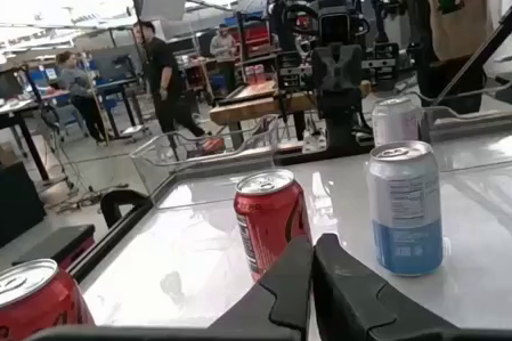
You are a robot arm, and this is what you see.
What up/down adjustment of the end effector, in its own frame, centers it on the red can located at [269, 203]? 6.4 centimetres down
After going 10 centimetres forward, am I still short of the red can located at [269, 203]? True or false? true
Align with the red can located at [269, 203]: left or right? left
